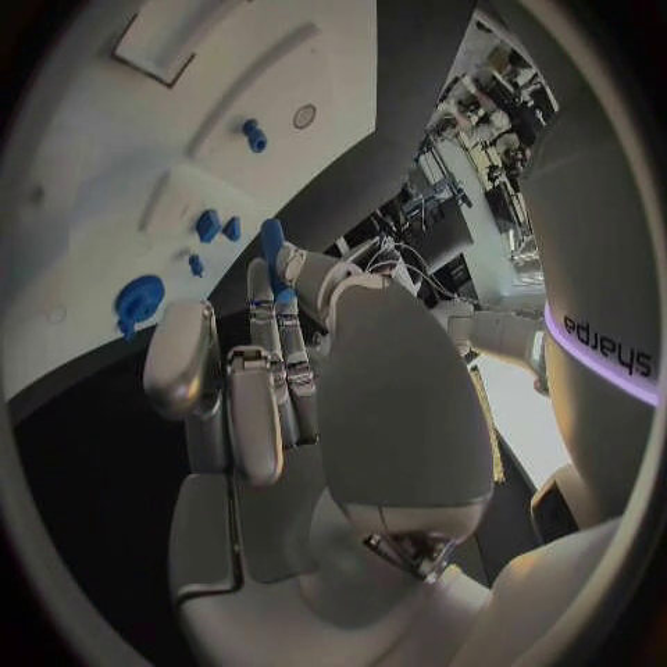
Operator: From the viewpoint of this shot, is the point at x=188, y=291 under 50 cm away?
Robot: Yes.
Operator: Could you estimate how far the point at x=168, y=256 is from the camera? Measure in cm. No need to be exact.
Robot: About 15 cm.
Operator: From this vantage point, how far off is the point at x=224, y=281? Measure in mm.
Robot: Depth: 315 mm.
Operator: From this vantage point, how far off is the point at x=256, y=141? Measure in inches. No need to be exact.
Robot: About 4 in.
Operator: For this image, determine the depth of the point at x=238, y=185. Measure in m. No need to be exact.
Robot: Depth: 0.15 m.
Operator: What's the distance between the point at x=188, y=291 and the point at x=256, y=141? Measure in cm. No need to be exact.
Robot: I get 22 cm.
